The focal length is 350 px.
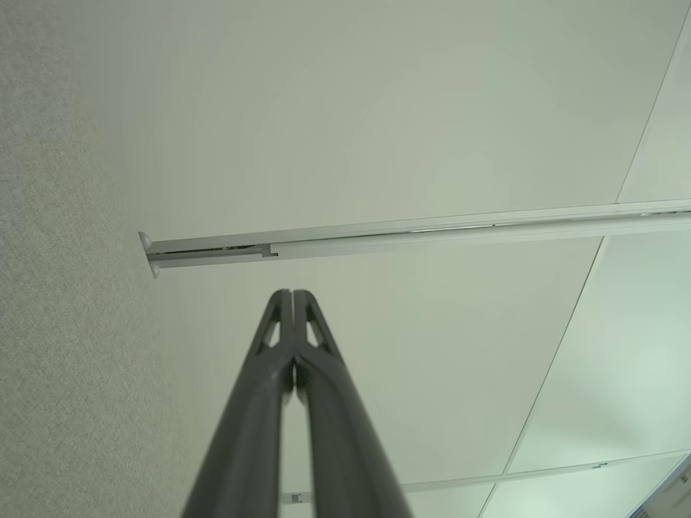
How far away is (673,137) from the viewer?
2.564 feet

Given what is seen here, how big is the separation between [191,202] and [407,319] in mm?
594

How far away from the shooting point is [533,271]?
3.015ft

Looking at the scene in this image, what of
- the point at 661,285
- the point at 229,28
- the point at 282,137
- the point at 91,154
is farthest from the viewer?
the point at 661,285

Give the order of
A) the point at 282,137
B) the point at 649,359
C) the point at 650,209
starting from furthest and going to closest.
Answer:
the point at 649,359
the point at 650,209
the point at 282,137

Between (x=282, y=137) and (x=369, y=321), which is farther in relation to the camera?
(x=369, y=321)

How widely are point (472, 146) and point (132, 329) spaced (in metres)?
0.699

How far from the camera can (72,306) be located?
223 mm

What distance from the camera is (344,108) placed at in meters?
0.667

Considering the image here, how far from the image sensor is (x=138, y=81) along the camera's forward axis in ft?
1.873

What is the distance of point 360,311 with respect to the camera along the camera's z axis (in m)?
0.888

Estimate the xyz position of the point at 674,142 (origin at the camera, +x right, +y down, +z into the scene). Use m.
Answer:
(0.682, -0.242, 0.788)

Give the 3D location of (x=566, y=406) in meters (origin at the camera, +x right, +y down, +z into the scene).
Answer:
(0.721, 0.484, 1.192)

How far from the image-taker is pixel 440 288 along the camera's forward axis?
89.6 centimetres

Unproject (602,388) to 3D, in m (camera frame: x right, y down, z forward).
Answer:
(0.815, 0.411, 1.169)

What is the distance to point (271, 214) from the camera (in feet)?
2.413

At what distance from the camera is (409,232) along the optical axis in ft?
2.699

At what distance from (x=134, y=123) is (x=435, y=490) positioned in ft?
5.044

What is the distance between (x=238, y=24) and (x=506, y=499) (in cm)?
178.6

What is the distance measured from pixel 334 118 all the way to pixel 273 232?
0.259m

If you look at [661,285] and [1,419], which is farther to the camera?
[661,285]

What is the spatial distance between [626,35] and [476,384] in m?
0.890

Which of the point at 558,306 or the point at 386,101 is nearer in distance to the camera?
the point at 386,101
